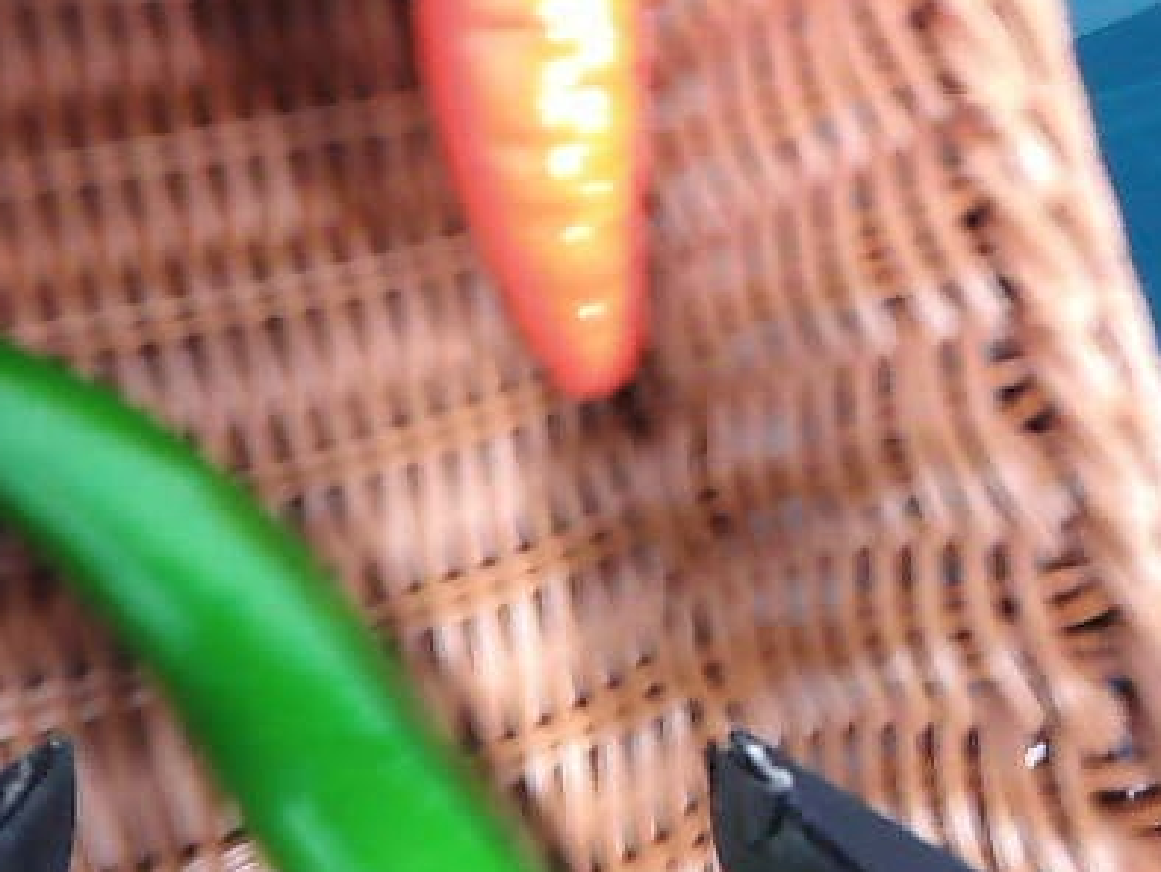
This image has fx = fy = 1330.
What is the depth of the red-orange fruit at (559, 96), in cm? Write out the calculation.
True size: about 2.7 cm
Opposite edges: (430, 103), (651, 92)
Size in pixels = sqrt((651 - 430)^2 + (103 - 92)^2) = 221 px
Depth = focal length * true size / size in pixels = 1330 * 2.7 / 221 = 16.2 cm
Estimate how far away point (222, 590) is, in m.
0.145
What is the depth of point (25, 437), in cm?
14.6
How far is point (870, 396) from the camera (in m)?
0.159
